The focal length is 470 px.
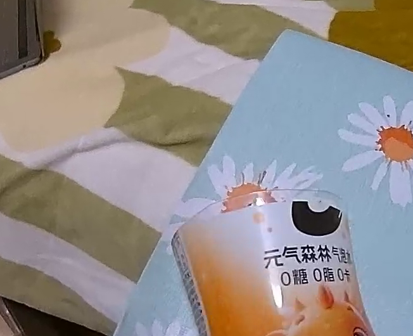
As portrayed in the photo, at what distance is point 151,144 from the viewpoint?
0.43 m

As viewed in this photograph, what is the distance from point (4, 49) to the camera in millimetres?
506

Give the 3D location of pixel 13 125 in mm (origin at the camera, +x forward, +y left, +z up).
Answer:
(459, 200, 50)

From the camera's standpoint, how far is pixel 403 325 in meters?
0.16

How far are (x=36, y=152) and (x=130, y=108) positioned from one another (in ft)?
0.34

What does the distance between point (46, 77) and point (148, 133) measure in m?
0.14

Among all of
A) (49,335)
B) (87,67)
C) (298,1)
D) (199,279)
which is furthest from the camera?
(49,335)

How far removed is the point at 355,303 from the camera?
0.379 ft

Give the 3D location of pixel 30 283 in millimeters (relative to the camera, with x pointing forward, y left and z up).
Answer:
(533, 217, -128)

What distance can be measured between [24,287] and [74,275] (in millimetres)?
98

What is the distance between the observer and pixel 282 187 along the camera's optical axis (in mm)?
195

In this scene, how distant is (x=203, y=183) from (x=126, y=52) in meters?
0.33

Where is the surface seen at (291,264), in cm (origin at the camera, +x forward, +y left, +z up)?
(11.7, -2.1, -2.4)

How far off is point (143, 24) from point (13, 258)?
0.981ft

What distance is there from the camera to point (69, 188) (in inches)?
17.63

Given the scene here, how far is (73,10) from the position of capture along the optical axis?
0.54m

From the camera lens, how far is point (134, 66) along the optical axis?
18.79 inches

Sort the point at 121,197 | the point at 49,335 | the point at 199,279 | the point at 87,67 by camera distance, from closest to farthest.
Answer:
the point at 199,279
the point at 121,197
the point at 87,67
the point at 49,335

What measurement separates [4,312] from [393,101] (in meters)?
0.62

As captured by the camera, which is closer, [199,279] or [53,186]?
[199,279]

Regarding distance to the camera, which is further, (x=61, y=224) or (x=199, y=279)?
(x=61, y=224)

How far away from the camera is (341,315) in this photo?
11.1cm

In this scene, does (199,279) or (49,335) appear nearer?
(199,279)
